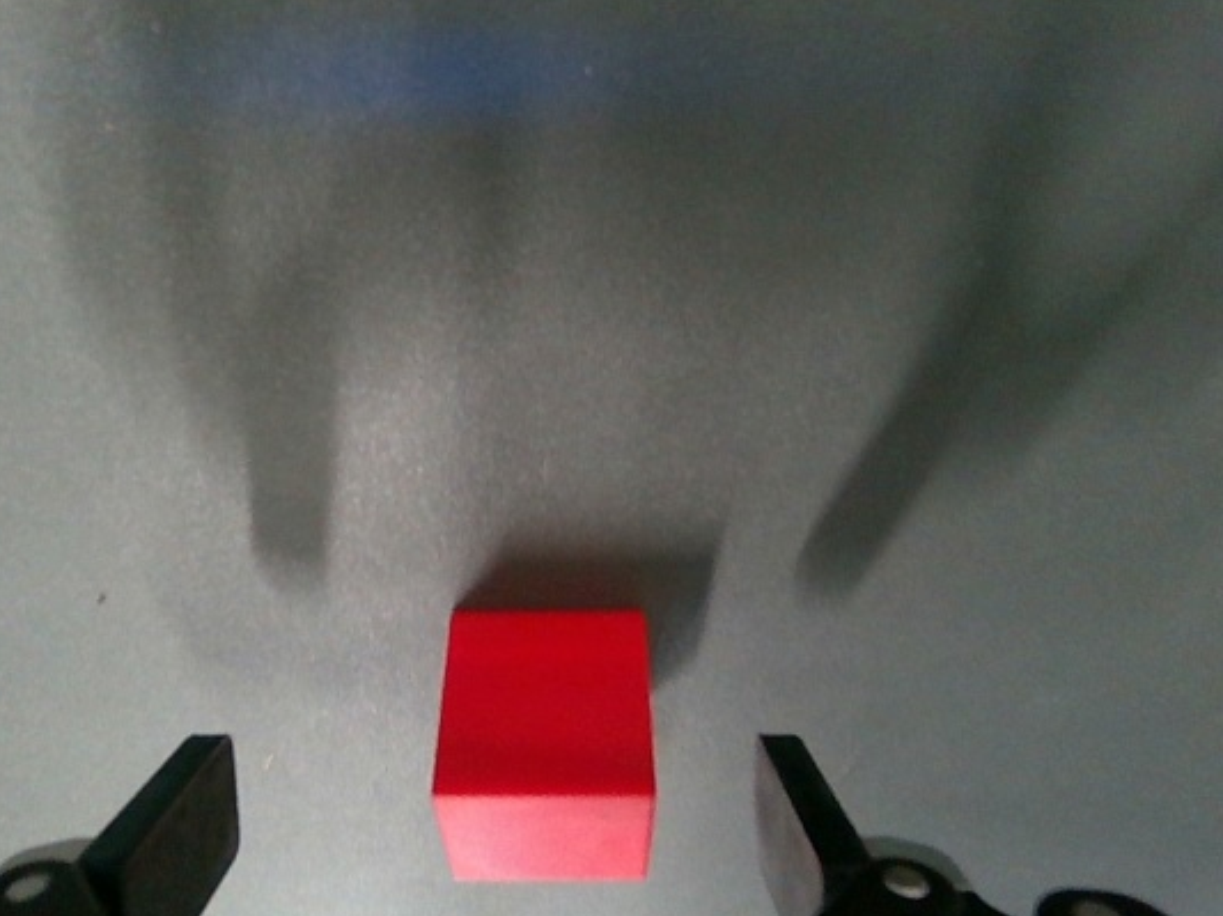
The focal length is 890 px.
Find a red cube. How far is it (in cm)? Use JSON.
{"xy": [542, 774], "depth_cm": 13.6}
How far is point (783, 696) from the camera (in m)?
0.179
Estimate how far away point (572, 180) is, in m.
0.113
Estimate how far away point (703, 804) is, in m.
0.206
